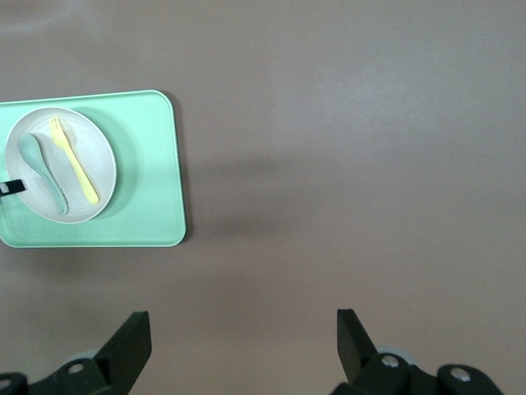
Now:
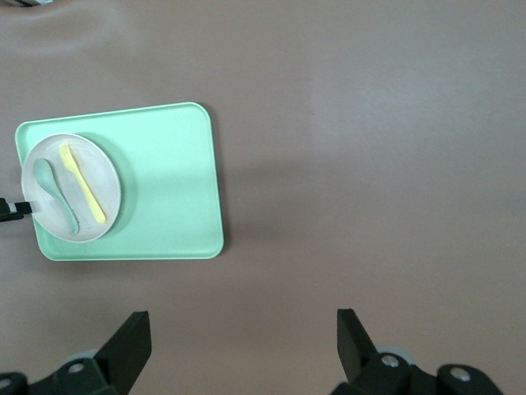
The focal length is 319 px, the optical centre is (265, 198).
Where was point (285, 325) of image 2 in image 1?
[246, 312]
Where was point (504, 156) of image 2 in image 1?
[452, 152]
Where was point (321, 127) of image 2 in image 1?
[282, 119]
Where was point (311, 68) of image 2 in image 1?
[272, 60]
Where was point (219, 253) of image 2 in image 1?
[181, 240]
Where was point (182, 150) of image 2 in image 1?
[146, 138]
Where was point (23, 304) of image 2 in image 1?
out of view
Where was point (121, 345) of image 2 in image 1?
on the gripper
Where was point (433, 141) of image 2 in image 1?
[388, 136]
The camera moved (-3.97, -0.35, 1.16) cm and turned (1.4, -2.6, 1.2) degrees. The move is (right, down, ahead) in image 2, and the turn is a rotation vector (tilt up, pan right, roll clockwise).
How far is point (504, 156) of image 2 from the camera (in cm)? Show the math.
In image 1: (452, 152)
Lens distortion: small
Corrected for the turn = (452, 152) rotated by (-1.4, 2.6, -1.2) degrees = (470, 155)
Parallax in x = 470 - 504 = -34 px
Pixels from centre = 470 - 265 = 205 px
Depth = (focal length * move right - pixels from centre * move ahead) / parallax = (319 * (-3.97) - 205 * 1.16) / (-34) = (-1266.43 - 237.8) / (-34) = -1504.23 / (-34) = 44.2 cm
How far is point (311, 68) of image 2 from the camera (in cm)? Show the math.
In image 1: (272, 60)
Lens distortion: small
Corrected for the turn = (272, 60) rotated by (-1.4, 2.6, -1.2) degrees = (284, 69)
Parallax in x = 284 - 311 = -27 px
Pixels from centre = 284 - 265 = 19 px
Depth = (focal length * move right - pixels from centre * move ahead) / parallax = (319 * (-3.97) - 19 * 1.16) / (-27) = (-1266.43 - 22.04) / (-27) = -1288.47 / (-27) = 47.7 cm
